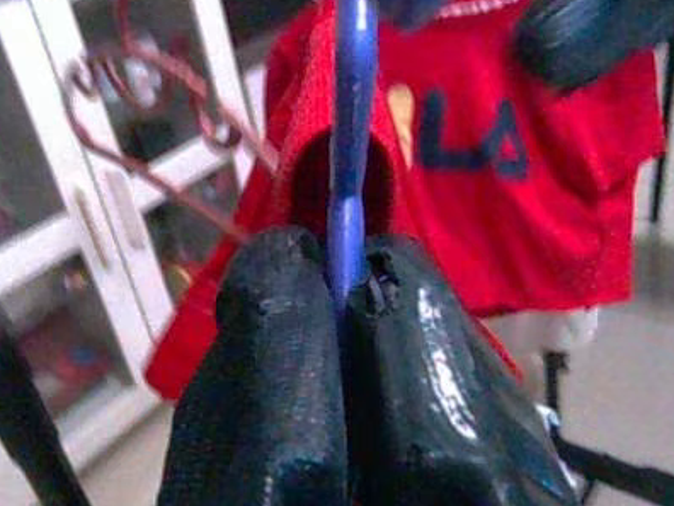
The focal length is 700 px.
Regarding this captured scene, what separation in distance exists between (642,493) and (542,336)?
0.332 m

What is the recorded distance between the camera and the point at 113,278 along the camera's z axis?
1.025 meters

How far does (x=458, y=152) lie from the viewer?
68.1 centimetres

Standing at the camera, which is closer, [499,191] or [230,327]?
[230,327]

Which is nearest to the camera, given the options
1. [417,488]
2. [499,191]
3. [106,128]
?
[417,488]

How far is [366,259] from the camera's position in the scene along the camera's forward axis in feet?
0.278

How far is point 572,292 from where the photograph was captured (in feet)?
2.407

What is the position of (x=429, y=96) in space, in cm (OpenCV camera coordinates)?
(8.7, -14.8, 65.7)

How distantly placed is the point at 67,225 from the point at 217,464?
97.7cm

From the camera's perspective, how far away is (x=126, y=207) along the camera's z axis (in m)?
1.023

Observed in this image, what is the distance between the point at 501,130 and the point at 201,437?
2.136 ft

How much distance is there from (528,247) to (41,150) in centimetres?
65.2

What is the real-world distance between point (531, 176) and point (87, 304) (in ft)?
2.270

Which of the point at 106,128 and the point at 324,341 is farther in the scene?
the point at 106,128

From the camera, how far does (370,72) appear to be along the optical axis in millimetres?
74

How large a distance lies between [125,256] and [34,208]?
152 mm

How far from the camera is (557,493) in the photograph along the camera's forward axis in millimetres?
66

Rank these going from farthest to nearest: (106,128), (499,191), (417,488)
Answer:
(106,128)
(499,191)
(417,488)

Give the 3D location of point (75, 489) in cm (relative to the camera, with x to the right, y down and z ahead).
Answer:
(-16.5, 14.9, 43.1)

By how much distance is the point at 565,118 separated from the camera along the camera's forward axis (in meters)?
0.677

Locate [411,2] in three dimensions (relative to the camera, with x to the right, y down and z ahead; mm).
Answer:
(7, -25, 68)

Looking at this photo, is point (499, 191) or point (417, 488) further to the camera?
point (499, 191)

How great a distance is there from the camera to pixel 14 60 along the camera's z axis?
87.9cm
